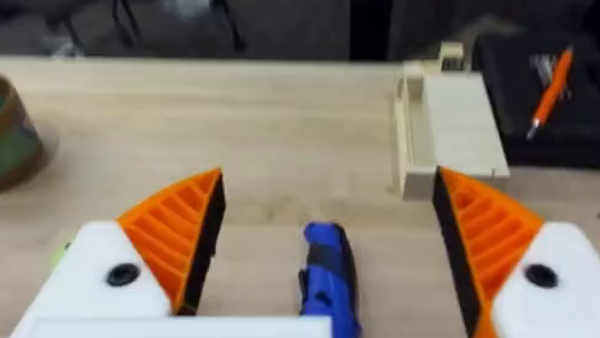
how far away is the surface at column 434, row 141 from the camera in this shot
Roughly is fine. 51 cm
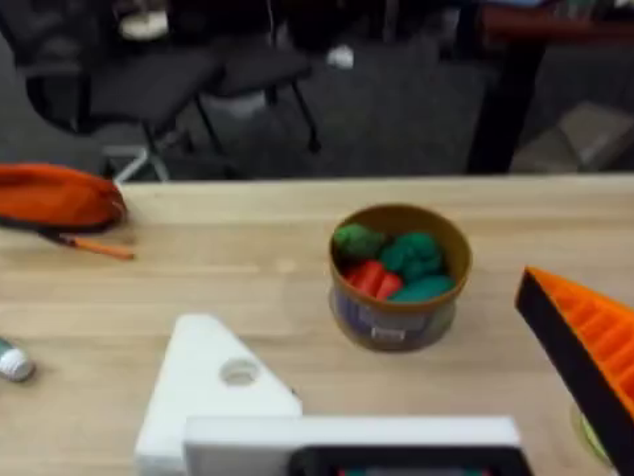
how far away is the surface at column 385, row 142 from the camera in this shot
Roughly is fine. 202 cm
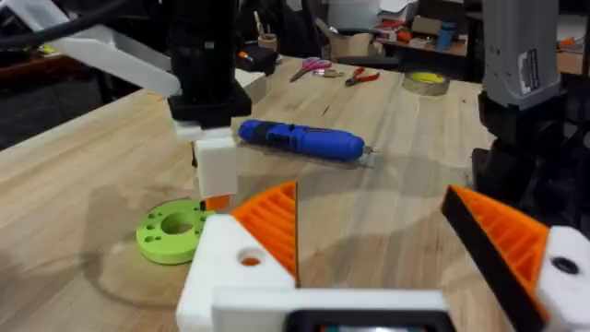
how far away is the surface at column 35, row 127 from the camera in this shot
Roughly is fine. 232 cm
